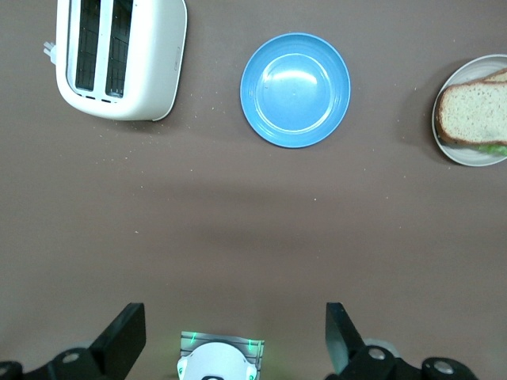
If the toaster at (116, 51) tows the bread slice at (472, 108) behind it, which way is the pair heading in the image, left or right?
left

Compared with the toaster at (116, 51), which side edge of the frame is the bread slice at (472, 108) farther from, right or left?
left

